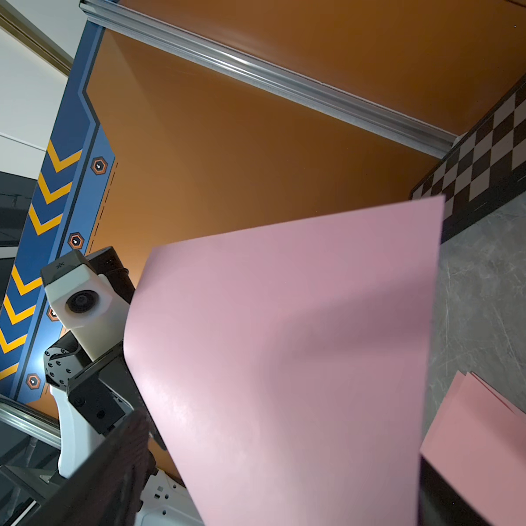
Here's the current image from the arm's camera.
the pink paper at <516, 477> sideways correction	Right by 24.2 cm.
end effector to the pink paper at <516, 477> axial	9.9 cm.
